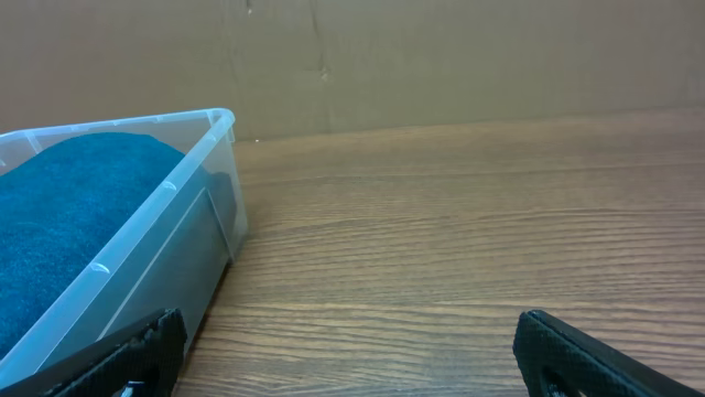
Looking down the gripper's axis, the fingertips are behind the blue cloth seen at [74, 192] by 169mm.
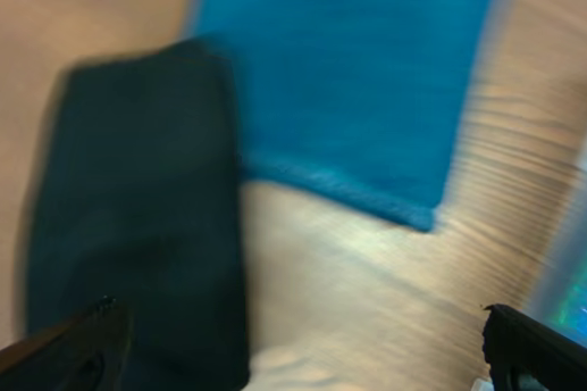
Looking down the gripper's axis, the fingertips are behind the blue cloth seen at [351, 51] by 204mm.
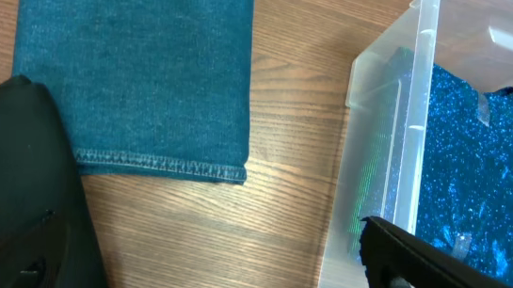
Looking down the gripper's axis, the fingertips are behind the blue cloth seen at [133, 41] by 214mm.
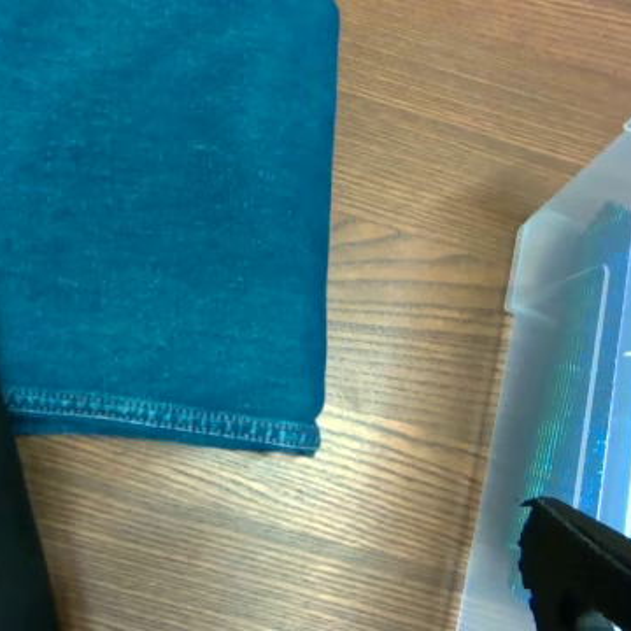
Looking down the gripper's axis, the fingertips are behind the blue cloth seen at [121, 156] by 228mm.
